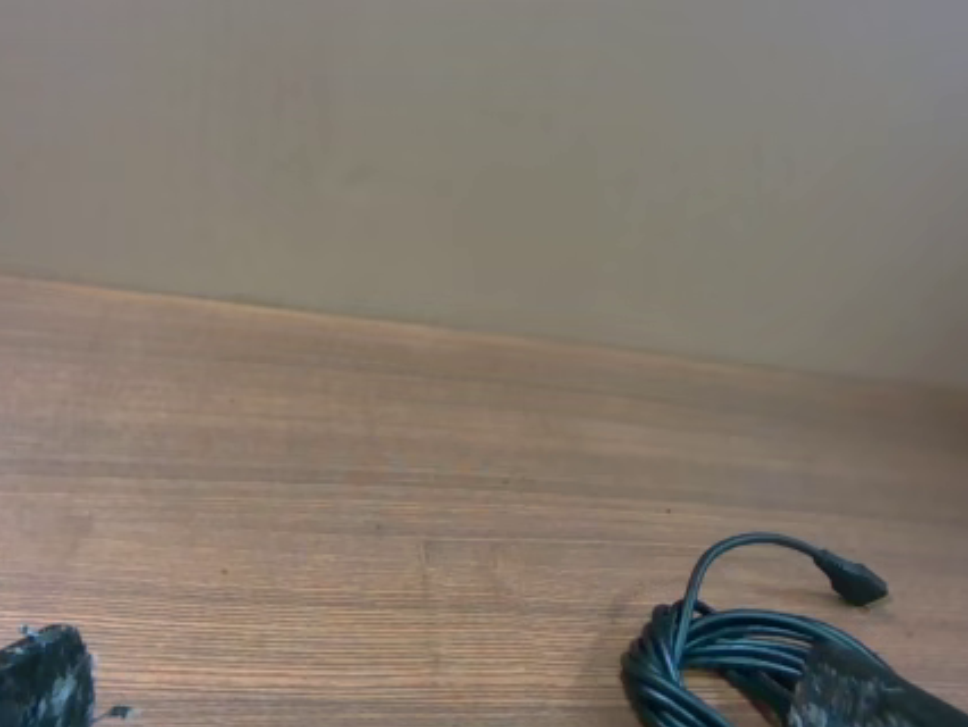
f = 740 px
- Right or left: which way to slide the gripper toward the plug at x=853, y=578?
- Right, no doubt.
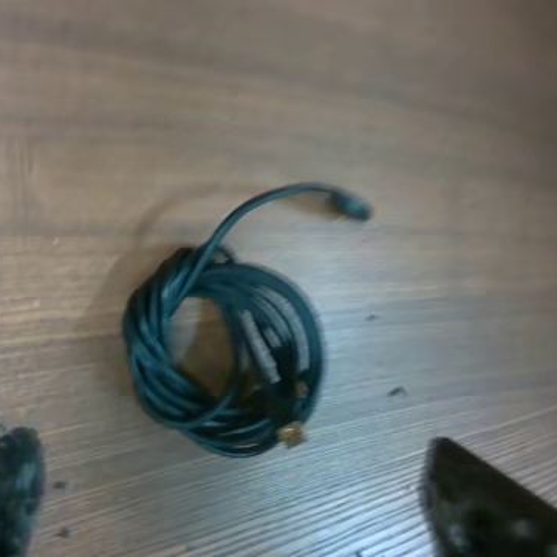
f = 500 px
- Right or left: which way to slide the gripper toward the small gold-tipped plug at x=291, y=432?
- Right, no doubt.
